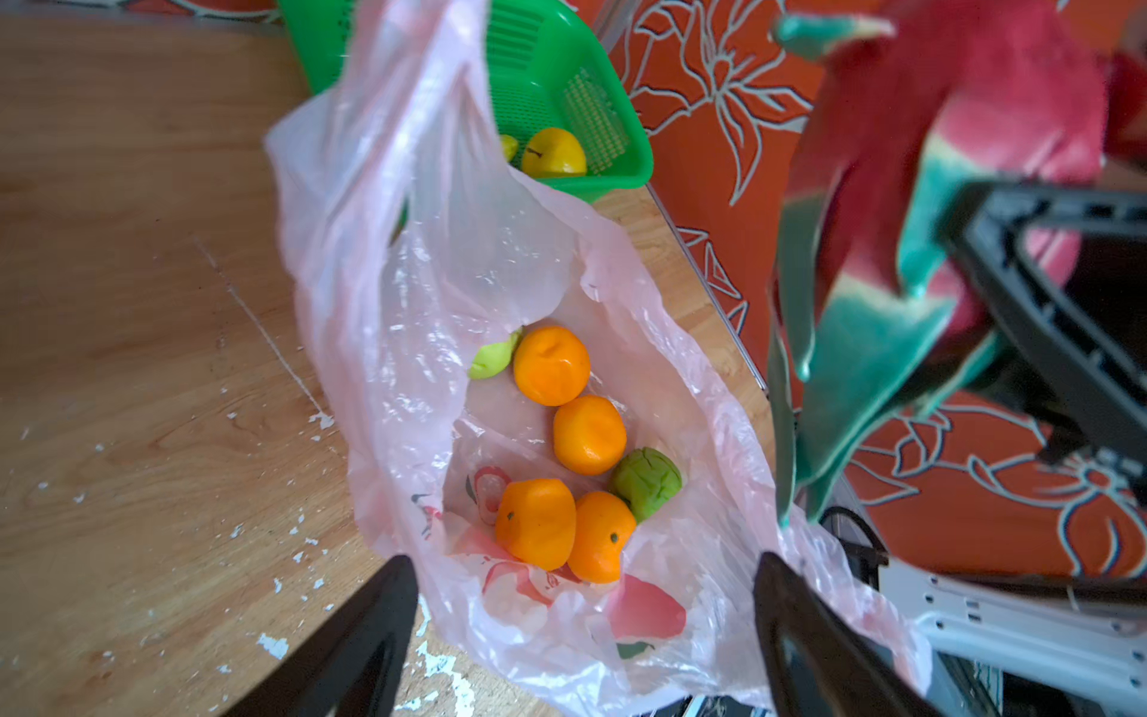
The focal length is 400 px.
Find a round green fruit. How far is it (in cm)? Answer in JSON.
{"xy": [647, 483], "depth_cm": 39.6}
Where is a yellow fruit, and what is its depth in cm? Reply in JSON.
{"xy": [554, 153], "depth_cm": 46.8}
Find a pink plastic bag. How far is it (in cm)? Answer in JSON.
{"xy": [435, 279], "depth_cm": 20.8}
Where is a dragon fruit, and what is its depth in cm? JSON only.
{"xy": [993, 94], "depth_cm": 10.1}
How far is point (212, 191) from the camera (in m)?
0.33
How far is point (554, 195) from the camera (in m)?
0.26
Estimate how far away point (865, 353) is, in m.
0.12
